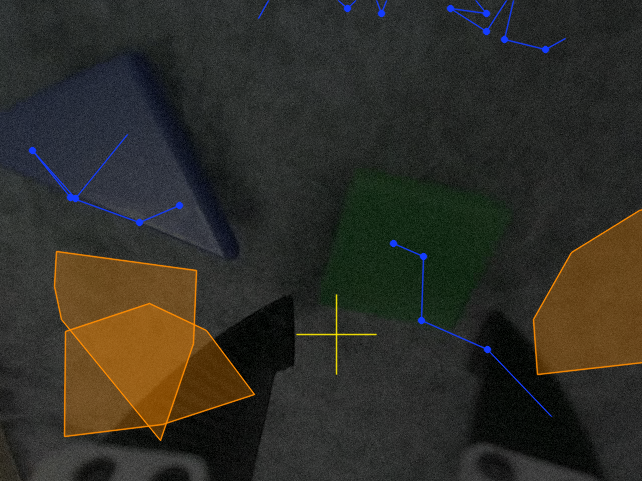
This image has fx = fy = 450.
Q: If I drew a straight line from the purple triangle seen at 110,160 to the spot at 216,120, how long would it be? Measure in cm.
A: 2.4 cm
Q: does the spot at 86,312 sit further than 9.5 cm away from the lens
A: yes
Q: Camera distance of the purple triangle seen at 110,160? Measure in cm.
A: 9.5 cm
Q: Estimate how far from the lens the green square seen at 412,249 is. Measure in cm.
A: 10.2 cm
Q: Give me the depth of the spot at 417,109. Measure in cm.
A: 9.9 cm
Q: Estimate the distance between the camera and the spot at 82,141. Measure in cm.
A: 9.4 cm
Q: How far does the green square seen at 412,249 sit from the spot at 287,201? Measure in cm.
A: 3.2 cm
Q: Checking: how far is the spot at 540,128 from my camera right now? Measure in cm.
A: 10.0 cm
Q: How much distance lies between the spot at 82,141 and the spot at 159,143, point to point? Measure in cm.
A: 1.6 cm
